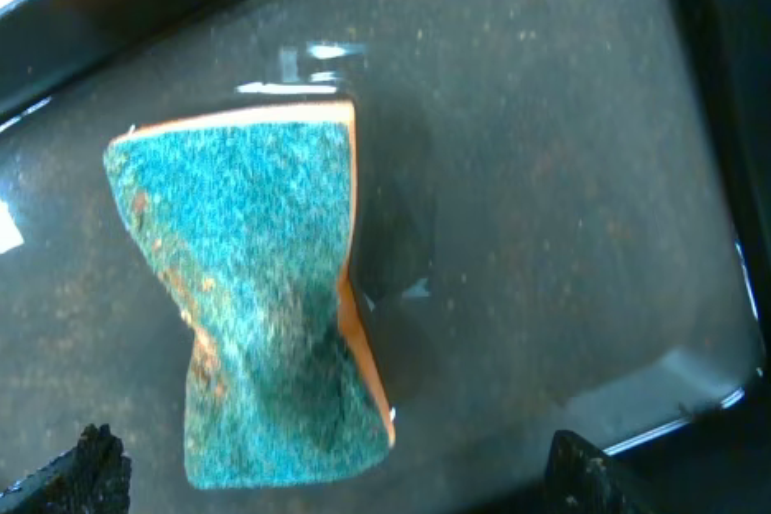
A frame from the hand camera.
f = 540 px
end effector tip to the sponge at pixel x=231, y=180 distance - 6.2 cm
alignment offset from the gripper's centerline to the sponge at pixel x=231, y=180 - left 2.2 cm / up 3.9 cm
